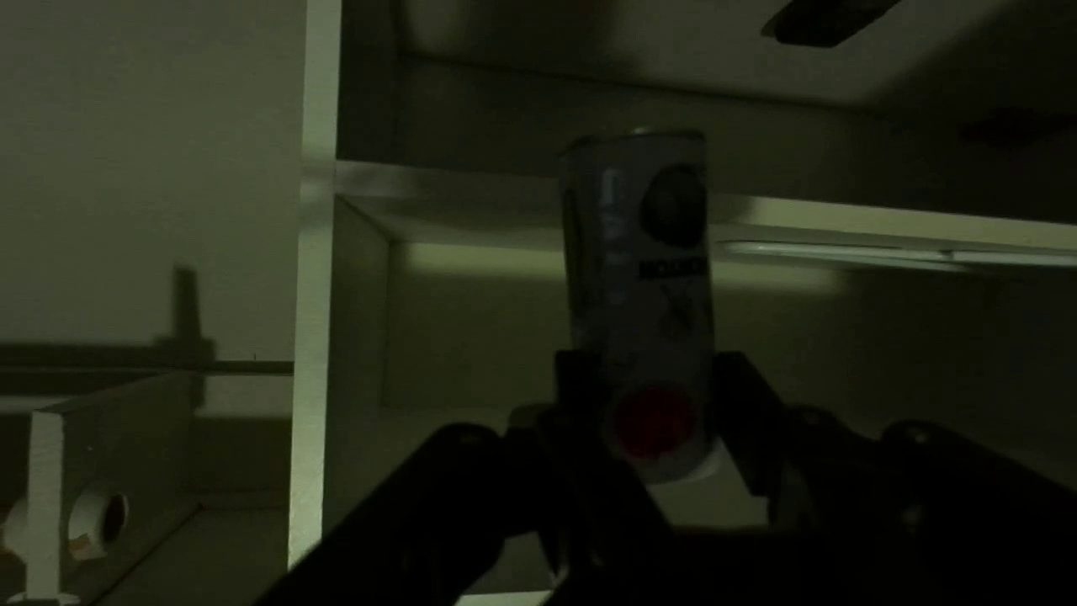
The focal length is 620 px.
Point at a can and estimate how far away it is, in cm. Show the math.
Location: (631, 287)
Edges: (569, 311), (713, 305)
Size in the image = √((713 − 569)² + (311 − 305)²) = 144 px
True size ≈ 3.7 cm
Distance from the camera = focal length × true size / size in the image = 620 × 3.7 / 144 = 15.9 cm
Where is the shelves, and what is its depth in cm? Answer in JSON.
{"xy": [909, 220], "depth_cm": 29.7}
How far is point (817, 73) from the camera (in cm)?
58.9
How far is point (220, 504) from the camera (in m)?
0.589
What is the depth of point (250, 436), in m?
0.601
